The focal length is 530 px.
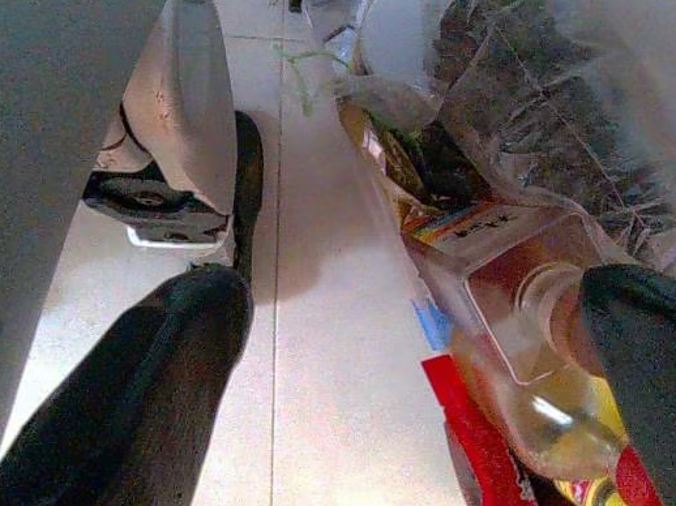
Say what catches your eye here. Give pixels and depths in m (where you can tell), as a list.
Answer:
- tiled floor (326,316): 0.621 m
- oil bottle (521,355)

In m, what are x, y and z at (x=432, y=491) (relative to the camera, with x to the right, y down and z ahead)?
(0.109, 0.273, 0.615)

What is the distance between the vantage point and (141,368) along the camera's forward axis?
0.067 metres

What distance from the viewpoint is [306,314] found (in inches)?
24.39

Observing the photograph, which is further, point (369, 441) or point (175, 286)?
point (369, 441)

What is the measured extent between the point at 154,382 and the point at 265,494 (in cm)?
60.4

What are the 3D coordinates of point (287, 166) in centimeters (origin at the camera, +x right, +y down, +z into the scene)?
(-6.0, -10.5, 63.5)

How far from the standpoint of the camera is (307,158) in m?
0.635

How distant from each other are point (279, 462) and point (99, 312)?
0.261 m

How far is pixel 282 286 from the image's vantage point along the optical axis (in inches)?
24.41

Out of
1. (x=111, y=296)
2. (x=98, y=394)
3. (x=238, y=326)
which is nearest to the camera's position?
(x=98, y=394)

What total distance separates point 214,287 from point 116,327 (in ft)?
0.059

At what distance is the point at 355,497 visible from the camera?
2.013ft

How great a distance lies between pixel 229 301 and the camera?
0.304 ft

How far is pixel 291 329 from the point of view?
618 millimetres

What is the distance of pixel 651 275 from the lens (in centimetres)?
8.8

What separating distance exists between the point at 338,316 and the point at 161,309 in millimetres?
547

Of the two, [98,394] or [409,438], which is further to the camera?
[409,438]
